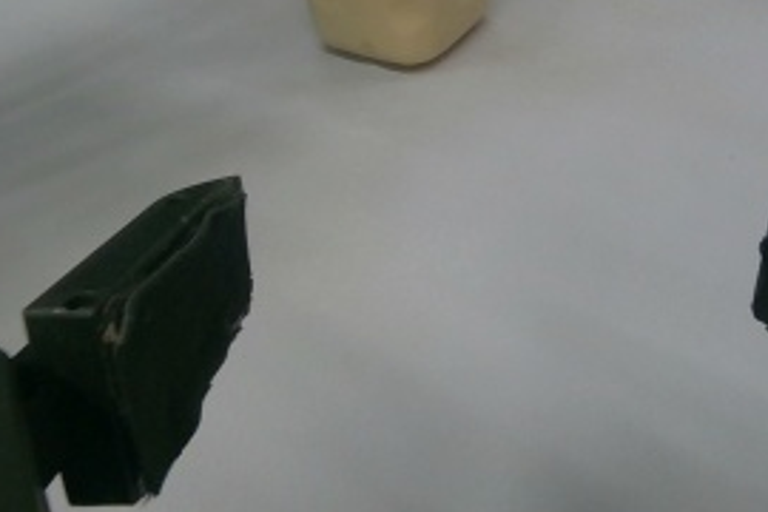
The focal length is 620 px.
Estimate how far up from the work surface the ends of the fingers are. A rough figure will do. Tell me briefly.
The drop is 91 mm.
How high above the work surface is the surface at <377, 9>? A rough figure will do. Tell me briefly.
Its height is 37 mm.
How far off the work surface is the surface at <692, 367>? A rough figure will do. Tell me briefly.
Its height is 0 mm.
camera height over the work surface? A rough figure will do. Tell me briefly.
The camera is at 171 mm.
